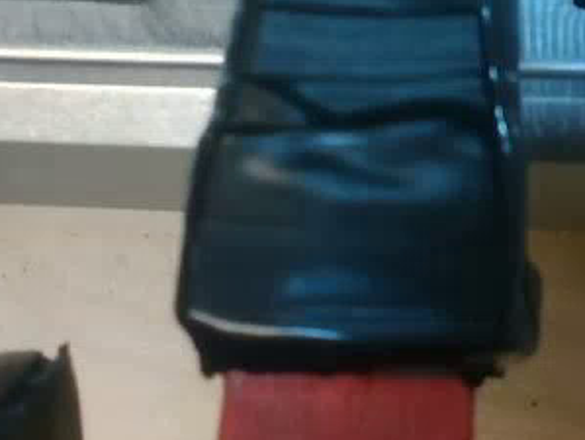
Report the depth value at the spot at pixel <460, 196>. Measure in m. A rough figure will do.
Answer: 0.09 m
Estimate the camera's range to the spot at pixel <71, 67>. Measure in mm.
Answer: 212 mm
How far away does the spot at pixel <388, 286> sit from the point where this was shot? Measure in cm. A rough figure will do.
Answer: 9 cm
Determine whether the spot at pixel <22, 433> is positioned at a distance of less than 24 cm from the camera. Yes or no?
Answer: Yes
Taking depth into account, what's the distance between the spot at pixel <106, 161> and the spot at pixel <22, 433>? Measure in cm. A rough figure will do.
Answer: 12 cm
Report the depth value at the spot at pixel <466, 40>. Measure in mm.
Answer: 89 mm
